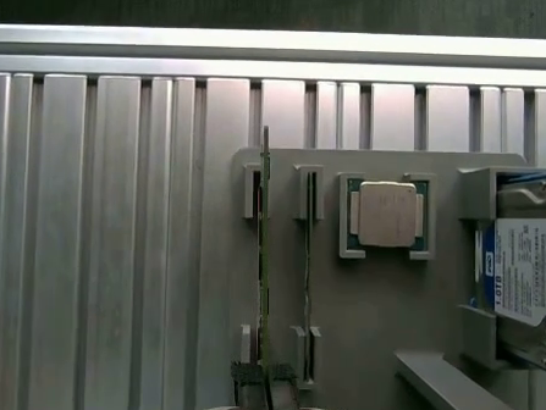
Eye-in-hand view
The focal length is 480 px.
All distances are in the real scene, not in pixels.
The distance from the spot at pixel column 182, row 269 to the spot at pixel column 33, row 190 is 122 millimeters.
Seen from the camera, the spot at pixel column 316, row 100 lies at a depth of 352 millimeters.
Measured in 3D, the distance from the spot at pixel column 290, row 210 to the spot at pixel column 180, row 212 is 78 millimeters.
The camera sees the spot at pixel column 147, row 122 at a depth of 347 millimeters.
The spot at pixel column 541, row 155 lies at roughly 359 millimeters from the camera.
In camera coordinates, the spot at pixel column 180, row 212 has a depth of 340 millimeters.
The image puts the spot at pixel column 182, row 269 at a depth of 338 millimeters.
